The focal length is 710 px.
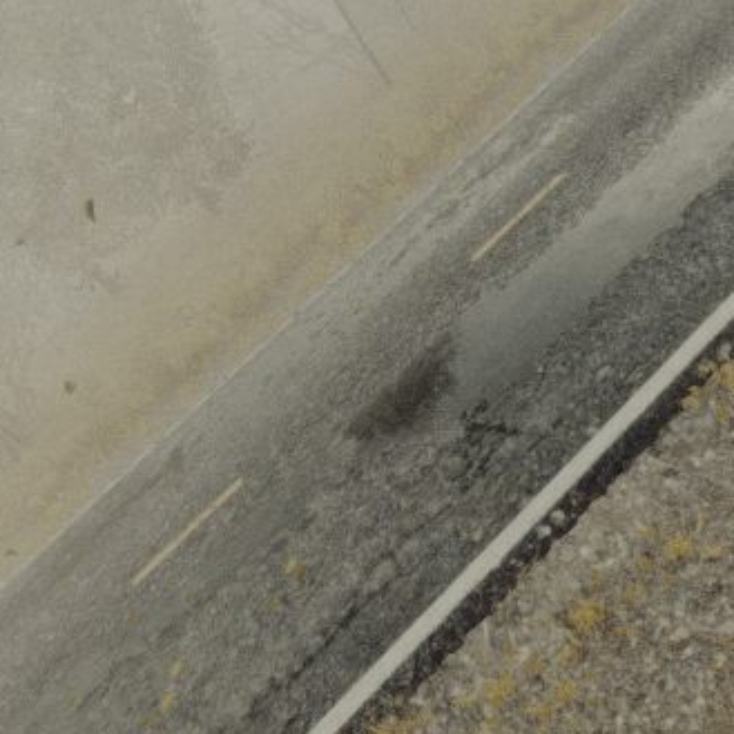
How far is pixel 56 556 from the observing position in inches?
399

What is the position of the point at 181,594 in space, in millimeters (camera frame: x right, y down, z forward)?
(-1668, 2138, 6868)

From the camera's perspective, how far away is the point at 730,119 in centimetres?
661

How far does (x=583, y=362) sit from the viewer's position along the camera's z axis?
5.43m

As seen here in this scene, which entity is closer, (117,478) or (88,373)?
(117,478)

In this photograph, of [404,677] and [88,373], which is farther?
[88,373]

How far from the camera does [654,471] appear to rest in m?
4.35

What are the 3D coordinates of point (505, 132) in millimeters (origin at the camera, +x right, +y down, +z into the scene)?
(2204, -3596, 11142)

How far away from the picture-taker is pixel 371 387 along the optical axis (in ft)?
24.4

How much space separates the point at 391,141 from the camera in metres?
15.3

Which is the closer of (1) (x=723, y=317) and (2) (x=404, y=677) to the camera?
(2) (x=404, y=677)

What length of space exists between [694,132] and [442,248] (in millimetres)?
3250

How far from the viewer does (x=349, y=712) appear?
448 cm

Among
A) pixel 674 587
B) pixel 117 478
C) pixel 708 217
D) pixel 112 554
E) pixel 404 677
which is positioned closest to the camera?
pixel 674 587

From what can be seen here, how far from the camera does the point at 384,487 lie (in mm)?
5962

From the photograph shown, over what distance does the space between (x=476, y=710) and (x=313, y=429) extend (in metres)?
4.02

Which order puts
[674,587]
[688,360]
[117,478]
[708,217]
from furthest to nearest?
[117,478], [708,217], [688,360], [674,587]

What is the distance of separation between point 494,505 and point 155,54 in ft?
73.4

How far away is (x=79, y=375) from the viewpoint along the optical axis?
1868 cm

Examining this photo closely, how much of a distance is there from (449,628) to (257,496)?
328 cm

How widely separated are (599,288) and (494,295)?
1336 mm

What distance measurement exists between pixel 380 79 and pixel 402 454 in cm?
1744
